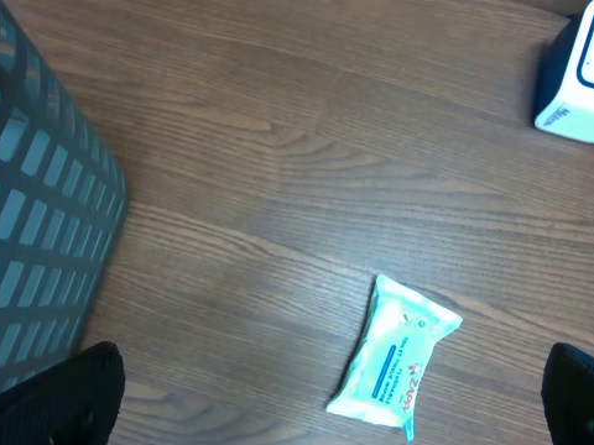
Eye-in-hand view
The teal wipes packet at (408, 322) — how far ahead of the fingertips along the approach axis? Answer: ~22.4 centimeters
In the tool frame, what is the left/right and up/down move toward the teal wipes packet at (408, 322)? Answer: 7.5 centimeters right; 17.3 centimeters down
